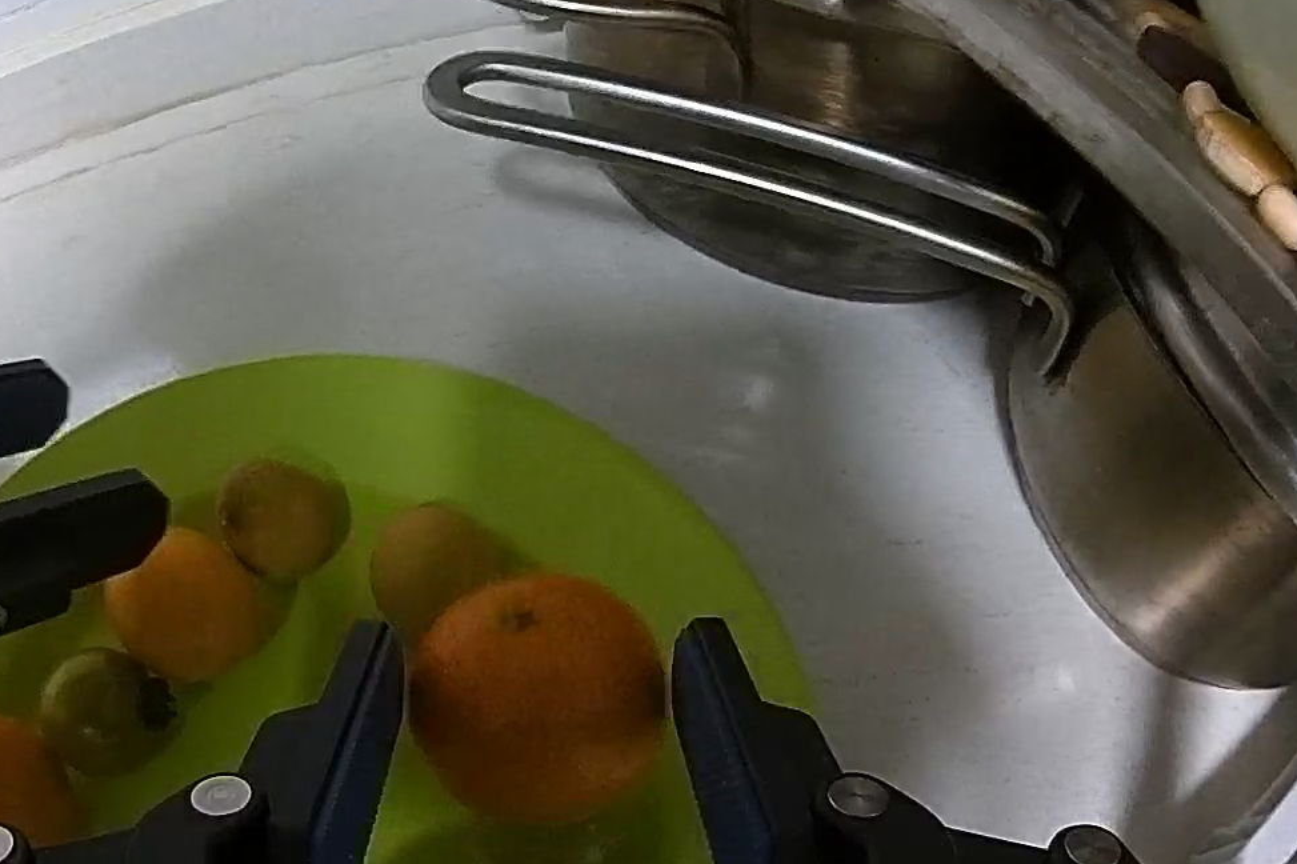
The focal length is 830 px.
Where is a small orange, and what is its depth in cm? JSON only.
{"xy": [536, 683], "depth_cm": 10.5}
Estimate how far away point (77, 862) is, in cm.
6.8
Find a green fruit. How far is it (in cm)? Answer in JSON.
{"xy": [107, 714], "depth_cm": 14.1}
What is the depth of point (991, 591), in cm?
18.4
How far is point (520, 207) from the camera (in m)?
0.266
